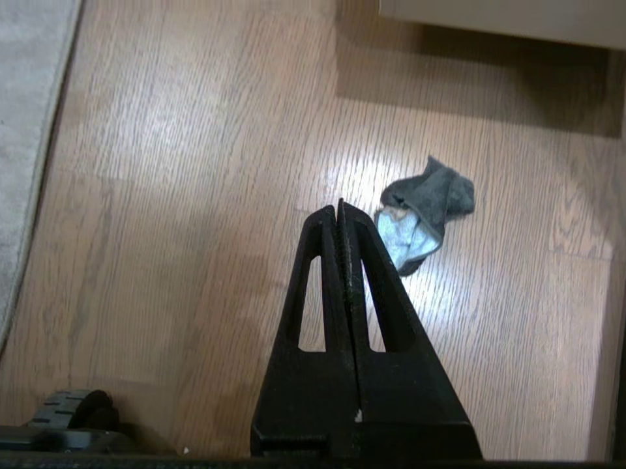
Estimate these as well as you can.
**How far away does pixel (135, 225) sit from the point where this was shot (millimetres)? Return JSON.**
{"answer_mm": 632}

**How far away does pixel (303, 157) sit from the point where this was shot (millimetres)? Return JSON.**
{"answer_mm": 637}

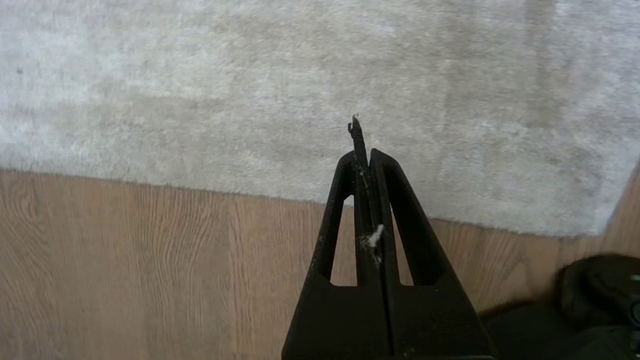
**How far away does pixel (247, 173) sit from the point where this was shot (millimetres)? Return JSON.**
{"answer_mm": 501}

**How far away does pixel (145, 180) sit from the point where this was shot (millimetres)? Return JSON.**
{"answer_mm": 521}

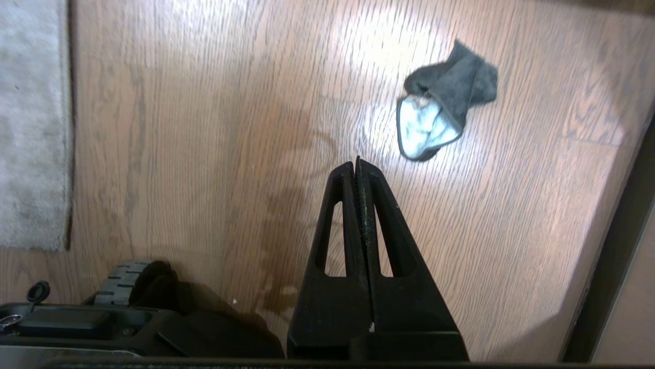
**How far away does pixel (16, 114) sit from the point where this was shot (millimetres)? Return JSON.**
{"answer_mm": 530}

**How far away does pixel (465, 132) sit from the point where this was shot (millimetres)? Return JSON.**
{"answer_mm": 513}

